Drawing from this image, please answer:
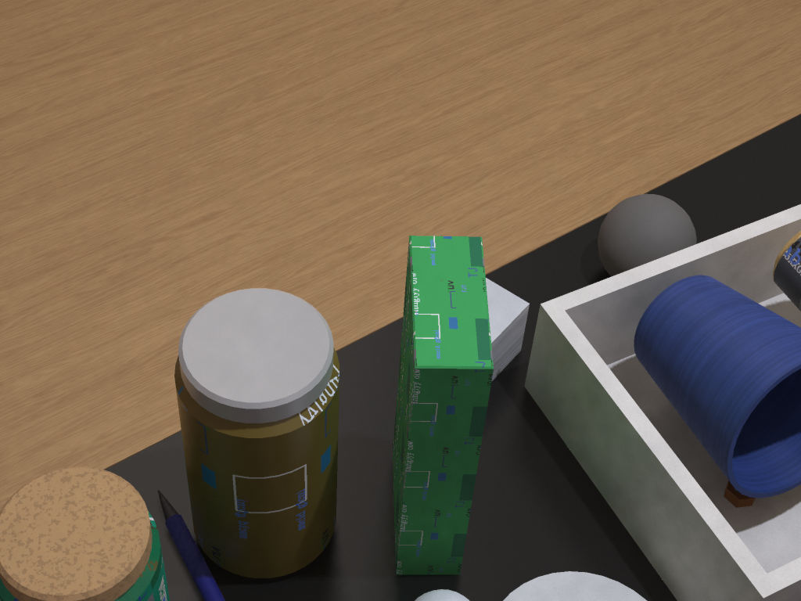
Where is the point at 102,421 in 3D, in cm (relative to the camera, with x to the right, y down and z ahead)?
(-36.2, 14.7, 166.3)

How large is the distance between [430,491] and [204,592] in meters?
0.135

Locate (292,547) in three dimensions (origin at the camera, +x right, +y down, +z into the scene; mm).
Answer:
(-55, 125, 695)

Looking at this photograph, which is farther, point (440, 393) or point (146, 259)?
point (146, 259)

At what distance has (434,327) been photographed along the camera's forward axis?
602 mm

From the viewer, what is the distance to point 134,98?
6.710 ft

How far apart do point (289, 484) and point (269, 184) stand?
4.339 feet

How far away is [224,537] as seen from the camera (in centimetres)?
68.8

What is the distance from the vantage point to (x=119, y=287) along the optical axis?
70.99 inches

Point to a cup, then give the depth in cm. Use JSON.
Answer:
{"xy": [727, 378], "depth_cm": 69.0}

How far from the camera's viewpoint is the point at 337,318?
1787 mm

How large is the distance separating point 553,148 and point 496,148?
8.5 cm

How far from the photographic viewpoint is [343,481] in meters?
0.759

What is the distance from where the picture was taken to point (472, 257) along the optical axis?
2.068 ft

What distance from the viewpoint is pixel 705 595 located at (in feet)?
2.265

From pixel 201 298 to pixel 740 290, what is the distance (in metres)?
1.072

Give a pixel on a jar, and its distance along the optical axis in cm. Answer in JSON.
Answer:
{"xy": [260, 430], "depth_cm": 61.5}

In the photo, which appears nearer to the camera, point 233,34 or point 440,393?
point 440,393

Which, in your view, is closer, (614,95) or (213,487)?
(213,487)
